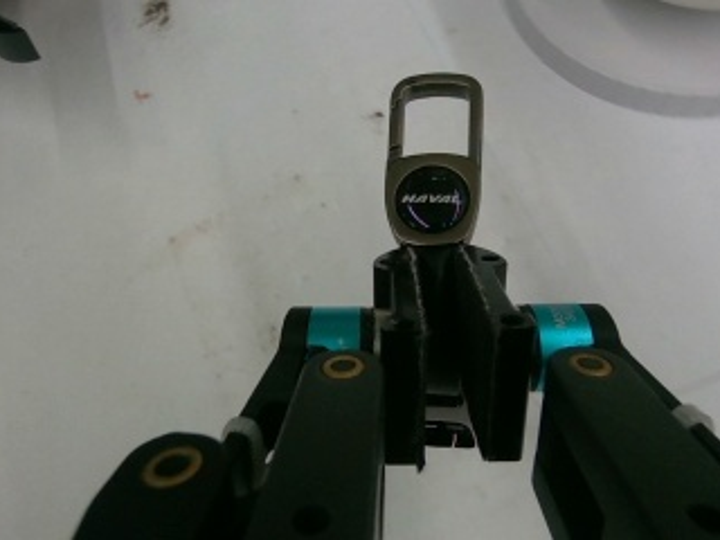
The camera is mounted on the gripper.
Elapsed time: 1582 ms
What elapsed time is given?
1582 ms
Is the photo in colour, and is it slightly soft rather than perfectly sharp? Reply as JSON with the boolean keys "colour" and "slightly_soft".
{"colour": true, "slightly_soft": true}
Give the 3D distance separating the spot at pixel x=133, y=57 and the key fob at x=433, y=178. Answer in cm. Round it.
25
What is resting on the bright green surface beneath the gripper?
The surface is actually white or pale grey, not bright green, and a metal keychain lies on it.
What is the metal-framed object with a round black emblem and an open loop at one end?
A keychain
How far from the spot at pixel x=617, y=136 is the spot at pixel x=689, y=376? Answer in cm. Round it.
10
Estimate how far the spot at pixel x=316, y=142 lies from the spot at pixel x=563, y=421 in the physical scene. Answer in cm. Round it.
20
